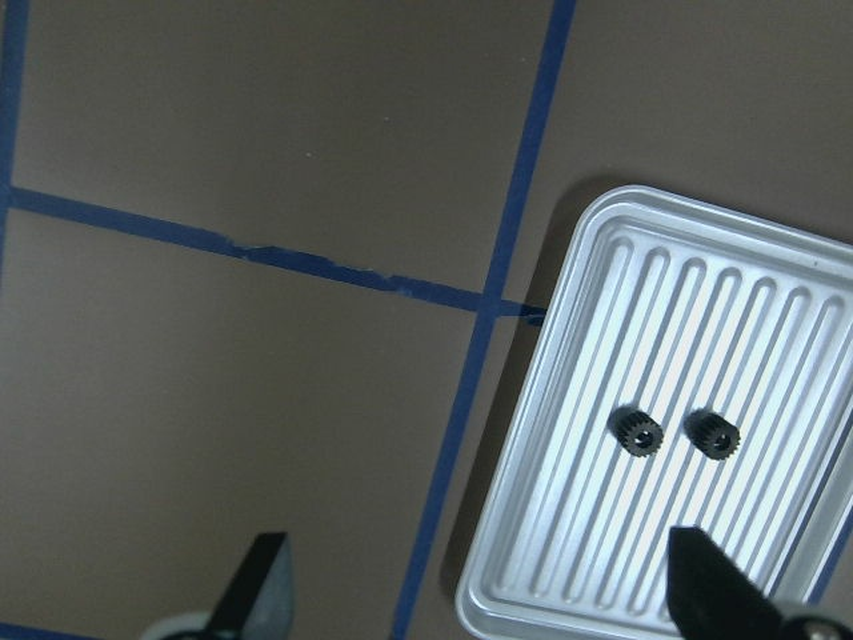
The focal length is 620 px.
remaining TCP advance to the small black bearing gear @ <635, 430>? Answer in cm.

15.8 centimetres

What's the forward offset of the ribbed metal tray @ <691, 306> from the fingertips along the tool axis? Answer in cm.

16.5 centimetres

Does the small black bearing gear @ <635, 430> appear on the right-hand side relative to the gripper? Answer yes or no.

yes

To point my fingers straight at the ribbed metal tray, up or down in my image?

up

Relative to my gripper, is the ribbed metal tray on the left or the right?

right

